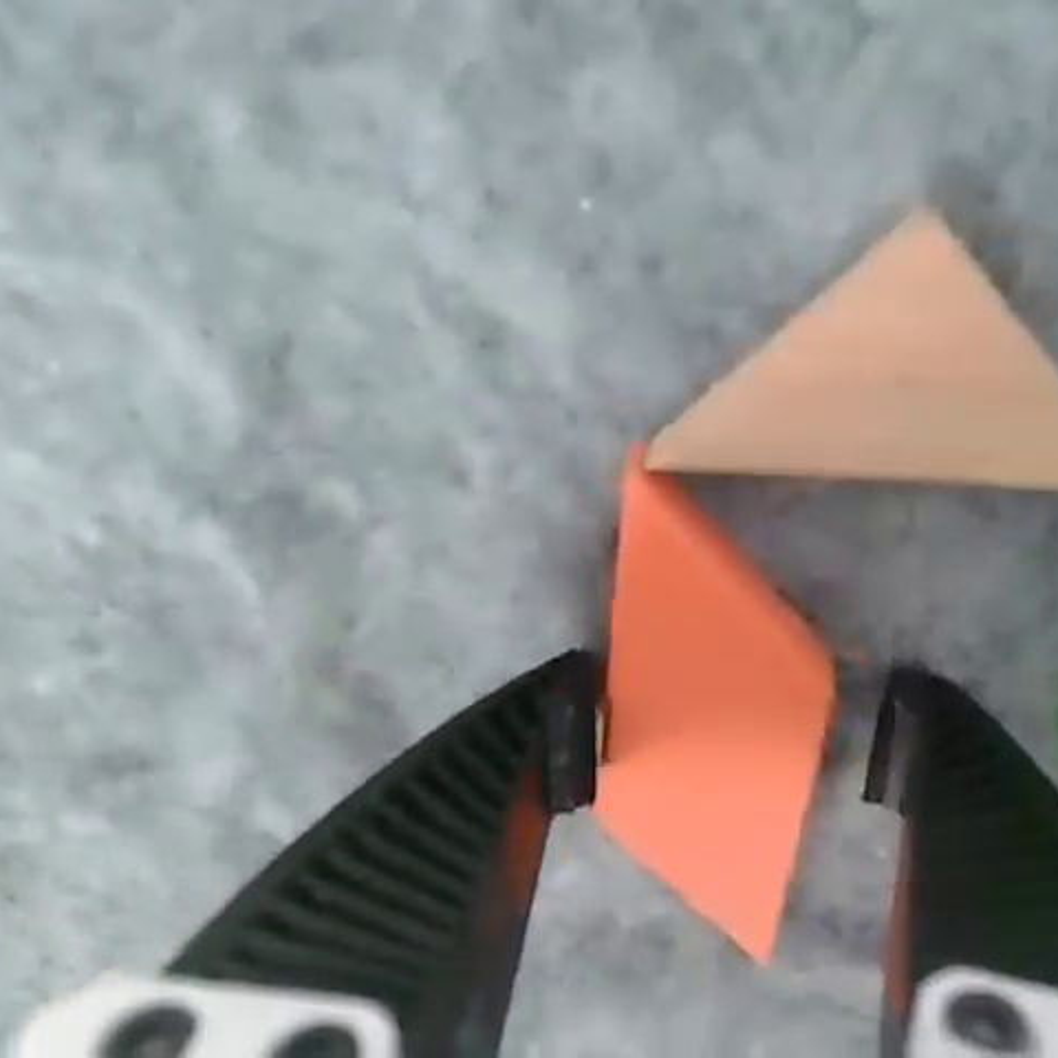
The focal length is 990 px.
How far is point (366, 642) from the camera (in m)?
0.112
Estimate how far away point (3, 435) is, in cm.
10.2
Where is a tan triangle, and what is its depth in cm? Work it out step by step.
Position in the image: (891, 402)
Edge pixels: (894, 482), (907, 217)
Size in pixels = sqrt((907 - 894)**2 + (482 - 217)**2) = 265 px
Real size ~ 2.4 cm
Depth = focal length * real size / size in pixels = 990 * 2.4 / 265 = 9.0 cm
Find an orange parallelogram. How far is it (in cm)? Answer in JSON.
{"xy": [715, 717], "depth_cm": 11.3}
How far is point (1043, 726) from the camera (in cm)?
11.2
